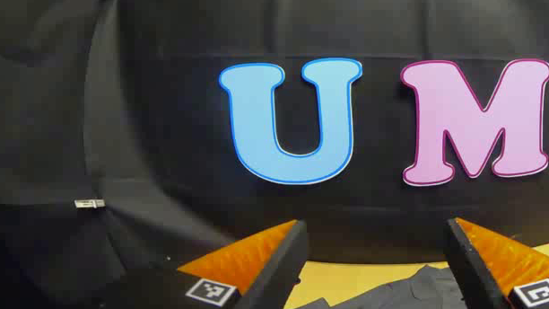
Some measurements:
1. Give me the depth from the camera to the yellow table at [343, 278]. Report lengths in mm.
about 692 millimetres
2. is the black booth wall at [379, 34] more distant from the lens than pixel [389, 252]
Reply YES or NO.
NO
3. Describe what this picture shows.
A blue letter U and a pink letter M are on a black backdrop, with two orange and black gripper fingers in front and a yellow surface below.
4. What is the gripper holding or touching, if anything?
The gripper doesn't appear to be holding anything.
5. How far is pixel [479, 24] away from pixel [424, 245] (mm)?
about 603 millimetres
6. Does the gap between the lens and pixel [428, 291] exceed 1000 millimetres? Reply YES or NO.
NO
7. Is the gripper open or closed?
The gripper is open.
